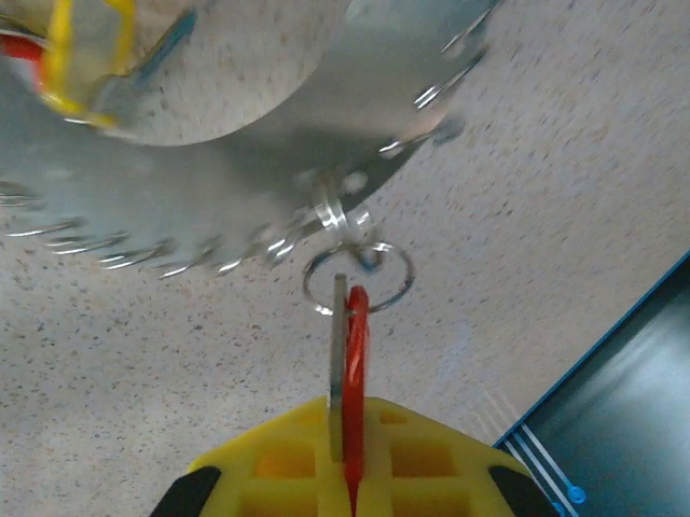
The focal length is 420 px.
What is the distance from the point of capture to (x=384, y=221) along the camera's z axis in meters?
0.223

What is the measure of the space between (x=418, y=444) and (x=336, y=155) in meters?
0.141

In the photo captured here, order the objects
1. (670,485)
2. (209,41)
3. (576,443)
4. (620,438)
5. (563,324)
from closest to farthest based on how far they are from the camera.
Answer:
1. (209,41)
2. (563,324)
3. (670,485)
4. (620,438)
5. (576,443)

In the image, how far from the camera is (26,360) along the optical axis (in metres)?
0.193

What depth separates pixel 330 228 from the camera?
21.2 centimetres

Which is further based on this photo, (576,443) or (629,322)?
(576,443)

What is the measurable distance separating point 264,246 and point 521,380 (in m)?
0.343

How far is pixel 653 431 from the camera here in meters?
0.430

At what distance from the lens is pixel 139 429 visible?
25.5 cm

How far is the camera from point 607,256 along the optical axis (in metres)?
0.339

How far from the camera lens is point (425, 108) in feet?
0.620

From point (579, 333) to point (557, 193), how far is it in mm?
210

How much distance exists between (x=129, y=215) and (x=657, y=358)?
50.3cm

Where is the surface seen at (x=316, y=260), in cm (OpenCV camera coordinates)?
(-1.5, -0.1, 21.6)

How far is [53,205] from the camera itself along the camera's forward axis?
6.11 inches

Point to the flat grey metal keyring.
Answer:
(215, 184)

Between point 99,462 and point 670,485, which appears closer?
point 99,462

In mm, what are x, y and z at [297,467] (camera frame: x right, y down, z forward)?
(-8, 35, 71)
